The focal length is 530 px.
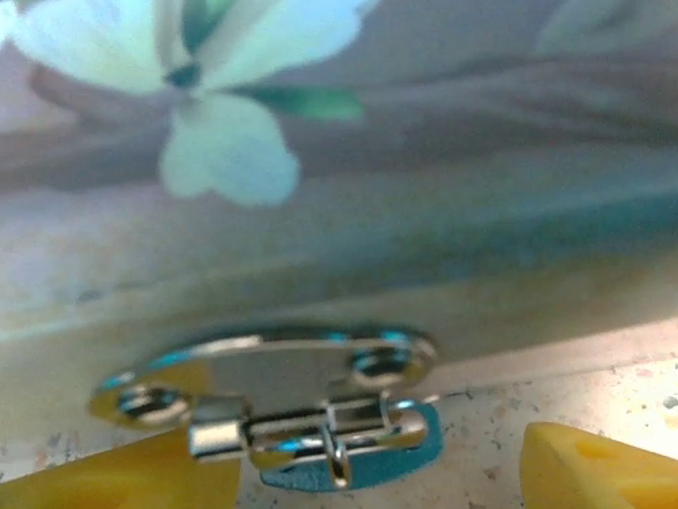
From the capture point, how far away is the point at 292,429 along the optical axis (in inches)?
2.83

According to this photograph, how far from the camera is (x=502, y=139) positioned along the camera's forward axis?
0.05 metres

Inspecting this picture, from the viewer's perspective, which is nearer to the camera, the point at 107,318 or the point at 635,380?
the point at 107,318

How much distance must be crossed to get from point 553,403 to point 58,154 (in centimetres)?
9.4

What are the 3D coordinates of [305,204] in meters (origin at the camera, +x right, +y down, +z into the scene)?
(-0.003, -0.005, 0.049)

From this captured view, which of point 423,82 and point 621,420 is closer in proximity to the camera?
point 423,82

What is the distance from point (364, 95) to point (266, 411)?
42 millimetres

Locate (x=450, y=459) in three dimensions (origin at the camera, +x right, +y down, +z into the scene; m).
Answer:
(0.022, 0.040, 0.101)

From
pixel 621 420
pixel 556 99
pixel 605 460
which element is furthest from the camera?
pixel 621 420

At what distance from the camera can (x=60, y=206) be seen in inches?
1.99

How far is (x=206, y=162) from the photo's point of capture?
4.9cm

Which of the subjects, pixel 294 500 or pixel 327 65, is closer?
pixel 327 65

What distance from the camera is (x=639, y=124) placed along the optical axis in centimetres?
4.7

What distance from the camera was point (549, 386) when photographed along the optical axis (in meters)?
0.10

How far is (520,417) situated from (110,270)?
0.08 meters

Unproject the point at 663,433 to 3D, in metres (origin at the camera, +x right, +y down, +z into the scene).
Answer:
(0.062, 0.034, 0.095)

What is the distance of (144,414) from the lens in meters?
0.06

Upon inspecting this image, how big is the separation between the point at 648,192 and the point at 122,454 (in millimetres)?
76

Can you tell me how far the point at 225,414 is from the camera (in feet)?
0.22

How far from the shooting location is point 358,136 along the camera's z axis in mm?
48

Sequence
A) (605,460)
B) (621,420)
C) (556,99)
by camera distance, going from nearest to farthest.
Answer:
1. (556,99)
2. (605,460)
3. (621,420)

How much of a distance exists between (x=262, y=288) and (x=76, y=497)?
0.148 feet

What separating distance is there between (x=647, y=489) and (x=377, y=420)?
37mm
